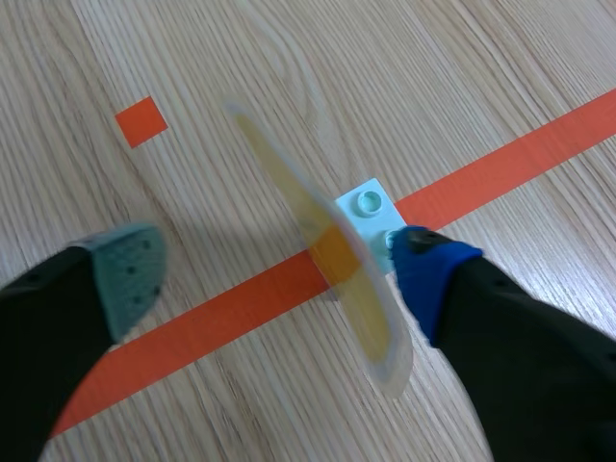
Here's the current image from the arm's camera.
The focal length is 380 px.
- Distance of the card at (327, 250) from the lens?
Options: 17 cm | 27 cm | 10 cm | 6 cm
- 17 cm
- What distance separates the spot at pixel (571, 151) from the camera?
Options: 18 cm | 58 cm | 32 cm | 10 cm
- 18 cm
- The spot at pixel (393, 424) vs the spot at pixel (137, 250): how much deeper into the scene is the first?
Options: 7 cm | 4 cm
- 4 cm
- I want to know how far the spot at pixel (355, 202) is from the camera.
Options: 17 cm | 10 cm | 6 cm | 4 cm
- 17 cm
